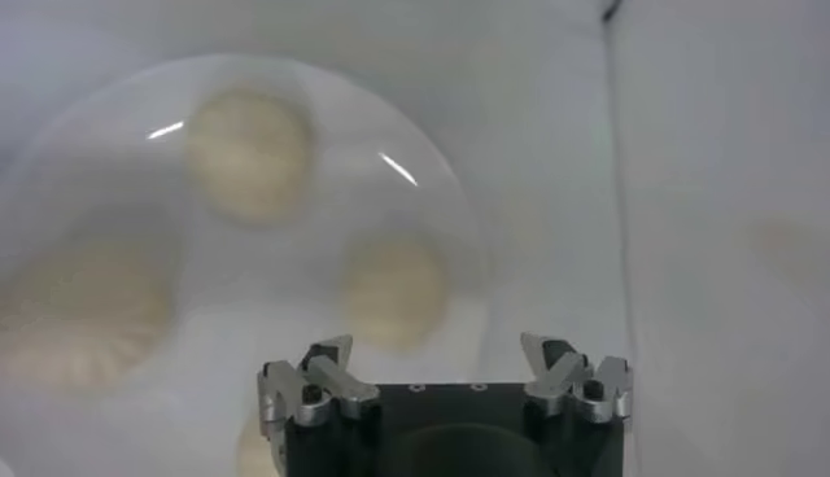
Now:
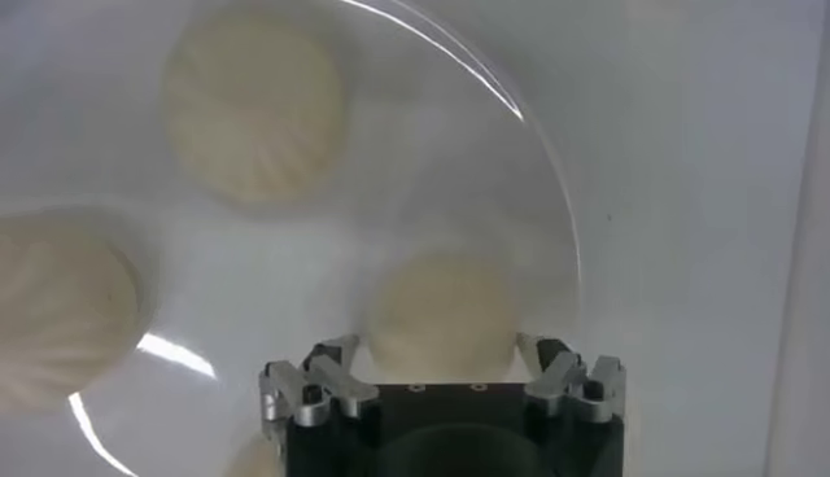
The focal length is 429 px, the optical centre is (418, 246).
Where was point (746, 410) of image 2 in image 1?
[610, 335]
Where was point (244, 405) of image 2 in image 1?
[254, 367]
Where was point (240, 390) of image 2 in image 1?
[250, 357]
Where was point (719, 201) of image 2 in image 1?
[562, 192]
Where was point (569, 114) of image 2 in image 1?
[455, 143]
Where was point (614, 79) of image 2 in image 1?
[480, 118]
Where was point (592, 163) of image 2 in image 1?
[475, 174]
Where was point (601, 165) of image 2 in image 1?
[481, 174]
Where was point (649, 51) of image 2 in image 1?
[499, 99]
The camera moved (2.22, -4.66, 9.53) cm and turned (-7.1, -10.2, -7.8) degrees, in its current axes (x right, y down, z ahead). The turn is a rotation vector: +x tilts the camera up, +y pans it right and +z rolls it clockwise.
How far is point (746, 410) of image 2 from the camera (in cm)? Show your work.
Same point in image 1: (610, 335)
Lens distortion: small
Without the rotation = (610, 335) rotated by (7.1, 10.2, 7.8) degrees = (693, 319)
Disparity in y = 319 − 410 = -91 px
Pixels from centre = 319 − 246 = 73 px
Depth = (focal length × move down − pixels from centre × move ahead) ÷ disparity = (429 × (-4.66) − 73 × 9.53) ÷ (-91) = (-1999.14 − 695.69) ÷ (-91) = -2694.83 ÷ (-91) = 29.6 cm
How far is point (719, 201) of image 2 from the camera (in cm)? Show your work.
Same point in image 1: (562, 192)
Lens distortion: small
Without the rotation = (562, 192) rotated by (7.1, 10.2, 7.8) degrees = (668, 158)
Disparity in x = 668 − 719 = -51 px
Pixels from centre = 668 − 418 = 250 px
Depth = (focal length × move right − pixels from centre × move ahead) ÷ disparity = (429 × 2.22 − 250 × 9.53) ÷ (-51) = (952.38 − 2382.5) ÷ (-51) = -1430.12 ÷ (-51) = 28.0 cm
